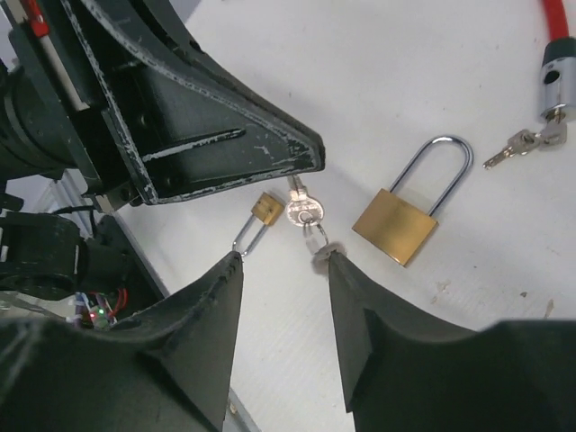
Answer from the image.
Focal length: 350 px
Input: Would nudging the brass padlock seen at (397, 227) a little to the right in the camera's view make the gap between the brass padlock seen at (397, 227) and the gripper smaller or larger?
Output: larger
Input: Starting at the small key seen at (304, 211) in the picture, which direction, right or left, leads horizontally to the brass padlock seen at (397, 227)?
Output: right
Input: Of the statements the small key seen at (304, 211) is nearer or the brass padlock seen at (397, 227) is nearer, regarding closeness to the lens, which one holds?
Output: the small key is nearer
